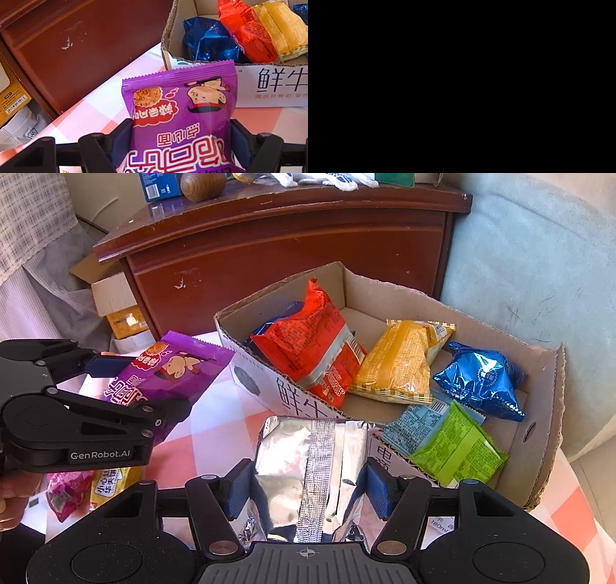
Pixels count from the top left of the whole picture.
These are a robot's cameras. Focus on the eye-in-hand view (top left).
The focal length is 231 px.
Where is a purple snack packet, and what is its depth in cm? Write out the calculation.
Pixel: (181, 108)
Endpoints: (132, 131), (230, 124)
Apparent size = √((230 - 132)² + (131 - 124)²) = 98 px
Actual size ≈ 6.0 cm
Distance = focal length · actual size / apparent size = 231 · 6.0 / 98 = 14.1 cm
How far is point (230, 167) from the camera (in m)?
0.109
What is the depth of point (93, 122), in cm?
25.9
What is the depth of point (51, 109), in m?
0.276
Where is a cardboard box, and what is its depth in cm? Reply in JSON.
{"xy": [277, 84], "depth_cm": 21.1}
